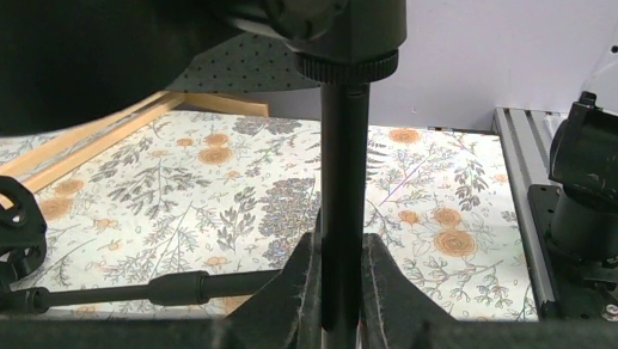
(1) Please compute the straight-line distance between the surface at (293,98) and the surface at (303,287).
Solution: about 24.8 inches
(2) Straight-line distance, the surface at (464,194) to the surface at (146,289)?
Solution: about 13.1 inches
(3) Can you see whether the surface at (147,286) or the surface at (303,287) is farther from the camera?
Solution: the surface at (147,286)
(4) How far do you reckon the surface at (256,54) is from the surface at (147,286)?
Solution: about 14.9 inches
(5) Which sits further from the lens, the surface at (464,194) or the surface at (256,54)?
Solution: the surface at (256,54)
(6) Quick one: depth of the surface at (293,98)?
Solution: about 28.1 inches
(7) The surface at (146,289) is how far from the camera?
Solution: about 15.4 inches
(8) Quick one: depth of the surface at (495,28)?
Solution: about 26.5 inches
